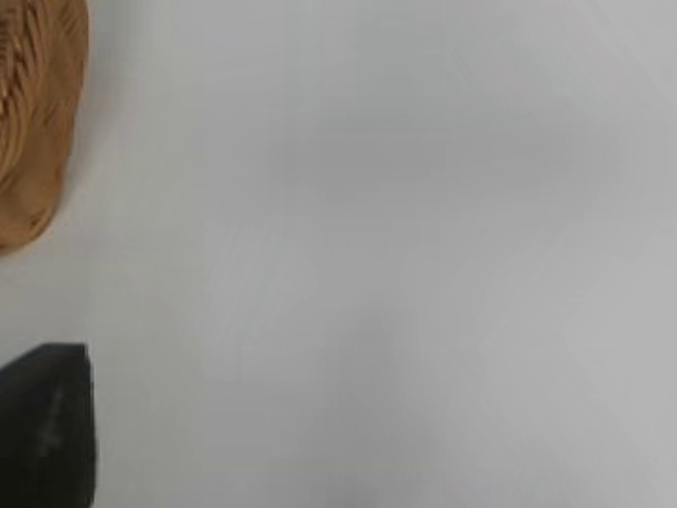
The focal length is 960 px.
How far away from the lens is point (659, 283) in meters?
0.377

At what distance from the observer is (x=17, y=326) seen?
405mm

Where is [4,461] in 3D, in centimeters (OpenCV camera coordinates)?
(-3.3, 2.1, 10.5)

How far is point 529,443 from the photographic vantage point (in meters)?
0.349

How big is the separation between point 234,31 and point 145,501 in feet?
0.765

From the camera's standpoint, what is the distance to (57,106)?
41.7 cm

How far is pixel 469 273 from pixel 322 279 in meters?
0.060

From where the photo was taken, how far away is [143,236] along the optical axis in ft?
1.384

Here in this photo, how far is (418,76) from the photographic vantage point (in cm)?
45.2

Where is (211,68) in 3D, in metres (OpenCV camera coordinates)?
(-0.061, -0.090, 0.471)

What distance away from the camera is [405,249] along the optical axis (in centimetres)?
40.1

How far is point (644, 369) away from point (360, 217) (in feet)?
0.435

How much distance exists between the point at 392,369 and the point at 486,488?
0.057 m

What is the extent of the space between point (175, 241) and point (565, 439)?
7.08 inches

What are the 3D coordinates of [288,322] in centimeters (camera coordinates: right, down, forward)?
(-1.9, 2.7, 38.9)

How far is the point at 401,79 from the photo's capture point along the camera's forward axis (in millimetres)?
452

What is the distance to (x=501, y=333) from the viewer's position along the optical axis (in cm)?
37.4

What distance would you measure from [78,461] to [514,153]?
32.4cm
